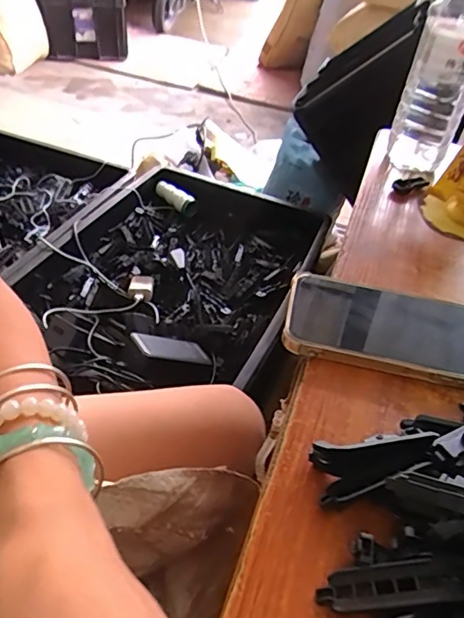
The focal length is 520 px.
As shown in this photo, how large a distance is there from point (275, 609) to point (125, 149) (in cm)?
202.4

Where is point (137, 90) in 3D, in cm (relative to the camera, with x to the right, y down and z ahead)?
(-43.5, -100.9, 235.5)

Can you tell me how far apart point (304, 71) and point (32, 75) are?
126.6 cm

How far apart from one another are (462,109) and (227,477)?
1.517 feet

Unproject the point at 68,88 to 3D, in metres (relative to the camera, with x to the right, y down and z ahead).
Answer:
(-0.743, -1.003, 2.313)

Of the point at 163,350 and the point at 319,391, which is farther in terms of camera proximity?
the point at 163,350

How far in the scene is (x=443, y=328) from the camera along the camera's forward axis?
1.235 feet

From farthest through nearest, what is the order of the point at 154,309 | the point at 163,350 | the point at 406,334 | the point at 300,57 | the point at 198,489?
1. the point at 300,57
2. the point at 154,309
3. the point at 163,350
4. the point at 406,334
5. the point at 198,489

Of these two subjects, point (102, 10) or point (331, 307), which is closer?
point (331, 307)

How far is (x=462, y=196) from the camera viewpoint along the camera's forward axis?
503mm

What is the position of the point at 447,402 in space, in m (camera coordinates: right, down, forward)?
(0.144, 0.062, 0.350)

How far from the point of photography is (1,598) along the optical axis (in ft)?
0.48

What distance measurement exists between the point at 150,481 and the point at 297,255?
0.80m

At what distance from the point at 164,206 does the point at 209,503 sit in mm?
875

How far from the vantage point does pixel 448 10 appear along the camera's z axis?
0.54 m

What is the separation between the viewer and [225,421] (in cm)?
44.4

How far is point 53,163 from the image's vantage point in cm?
115.8

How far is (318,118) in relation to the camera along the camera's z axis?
104.6 cm

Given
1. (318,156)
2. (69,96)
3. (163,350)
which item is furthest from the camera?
(69,96)

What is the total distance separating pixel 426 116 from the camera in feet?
1.84

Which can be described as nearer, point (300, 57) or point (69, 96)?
point (69, 96)

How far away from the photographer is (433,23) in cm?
53.9
